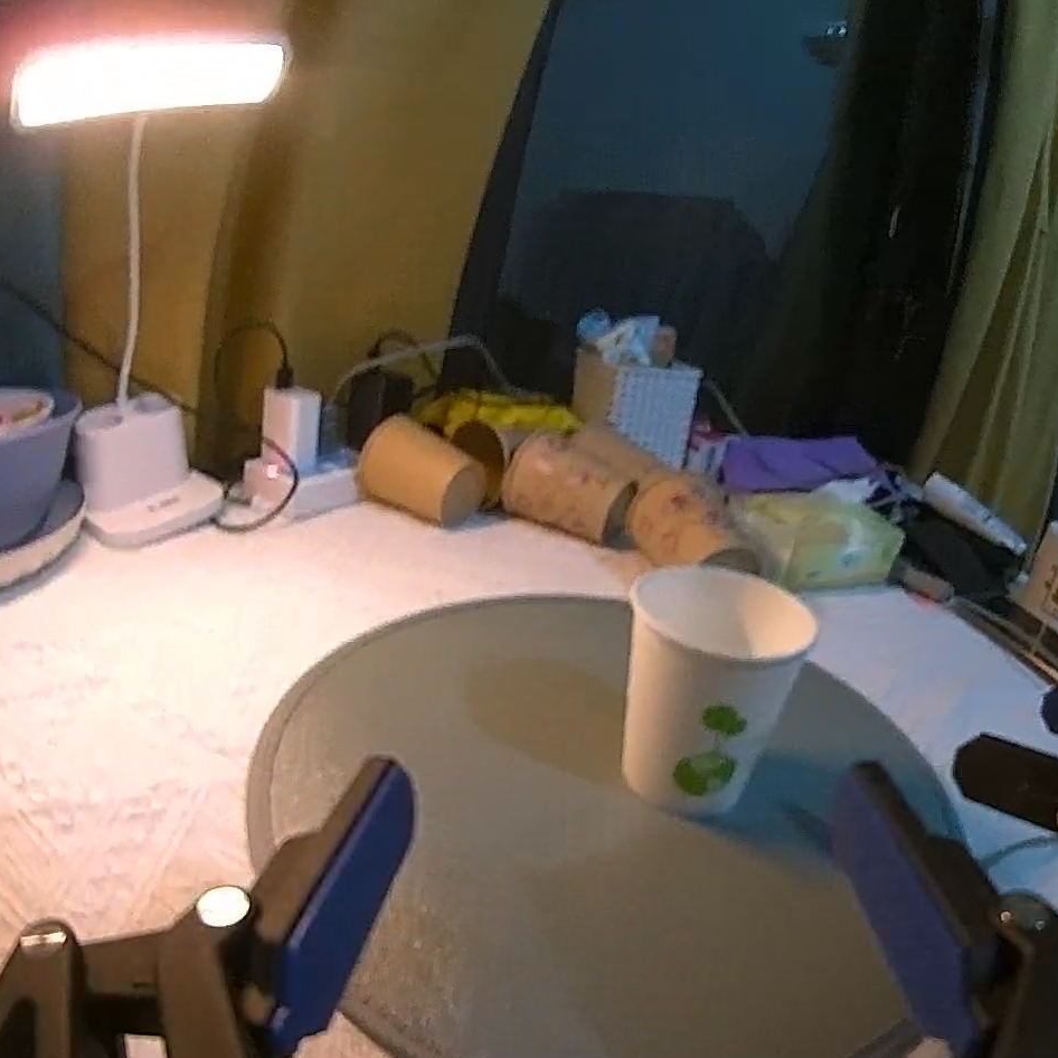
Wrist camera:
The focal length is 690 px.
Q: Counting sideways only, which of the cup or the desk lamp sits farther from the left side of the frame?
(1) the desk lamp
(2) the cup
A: (2) the cup
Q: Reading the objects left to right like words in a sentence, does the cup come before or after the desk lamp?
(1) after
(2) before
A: (1) after
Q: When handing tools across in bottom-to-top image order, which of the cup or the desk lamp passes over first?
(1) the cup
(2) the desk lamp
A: (1) the cup
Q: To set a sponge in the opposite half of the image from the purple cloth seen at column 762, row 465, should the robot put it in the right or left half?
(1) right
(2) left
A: (2) left
